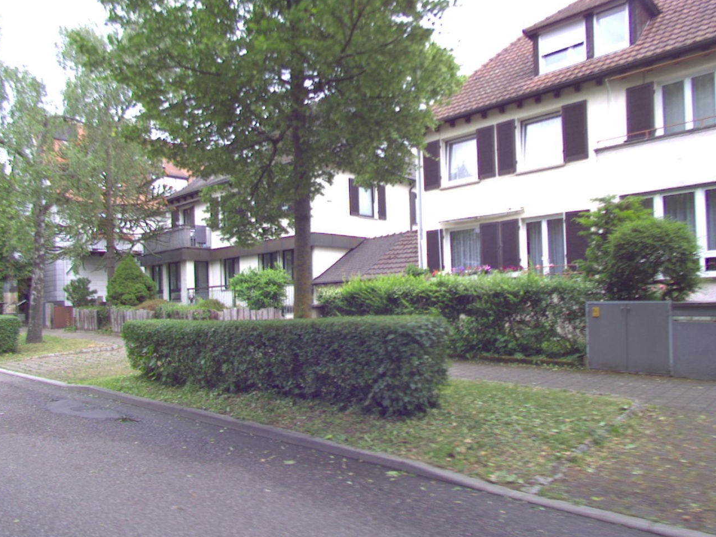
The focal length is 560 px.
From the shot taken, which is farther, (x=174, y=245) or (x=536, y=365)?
(x=174, y=245)

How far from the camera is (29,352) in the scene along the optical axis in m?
15.6

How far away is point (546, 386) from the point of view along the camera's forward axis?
307 inches

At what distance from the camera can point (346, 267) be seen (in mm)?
21603

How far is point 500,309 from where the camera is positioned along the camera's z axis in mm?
10524

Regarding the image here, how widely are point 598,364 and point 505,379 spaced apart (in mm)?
1748

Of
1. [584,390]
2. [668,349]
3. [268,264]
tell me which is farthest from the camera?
[268,264]

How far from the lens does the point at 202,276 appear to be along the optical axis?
30473mm

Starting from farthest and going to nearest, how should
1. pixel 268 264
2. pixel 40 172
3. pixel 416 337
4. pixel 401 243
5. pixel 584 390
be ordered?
pixel 268 264 → pixel 401 243 → pixel 40 172 → pixel 584 390 → pixel 416 337

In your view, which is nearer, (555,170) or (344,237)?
(555,170)

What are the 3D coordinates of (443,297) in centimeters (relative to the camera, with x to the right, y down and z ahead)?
(174, 58, 1137)

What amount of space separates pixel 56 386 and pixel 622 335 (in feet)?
31.8

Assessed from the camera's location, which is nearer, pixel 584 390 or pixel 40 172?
pixel 584 390

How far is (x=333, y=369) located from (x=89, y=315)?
19705 millimetres

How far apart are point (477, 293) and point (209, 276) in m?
22.8

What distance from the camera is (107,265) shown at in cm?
2651

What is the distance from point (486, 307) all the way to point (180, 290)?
18663 millimetres

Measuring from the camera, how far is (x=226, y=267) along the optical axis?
86.1ft

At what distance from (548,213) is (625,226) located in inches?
243

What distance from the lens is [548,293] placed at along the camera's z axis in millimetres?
9876

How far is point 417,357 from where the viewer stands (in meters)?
5.69

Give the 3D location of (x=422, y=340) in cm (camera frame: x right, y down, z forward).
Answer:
(66, 71, 564)

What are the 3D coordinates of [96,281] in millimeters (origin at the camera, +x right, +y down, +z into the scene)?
(-14858, 749, 31642)
